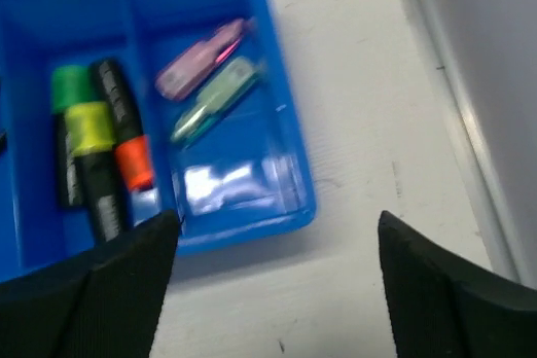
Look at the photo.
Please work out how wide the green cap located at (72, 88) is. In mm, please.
27

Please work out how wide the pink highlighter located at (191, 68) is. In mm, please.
25

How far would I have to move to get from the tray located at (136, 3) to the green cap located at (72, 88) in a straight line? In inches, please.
3.1

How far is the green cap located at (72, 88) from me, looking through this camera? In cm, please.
29.6

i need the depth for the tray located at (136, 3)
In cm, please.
28.8

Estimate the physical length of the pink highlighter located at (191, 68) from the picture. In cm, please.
9.0

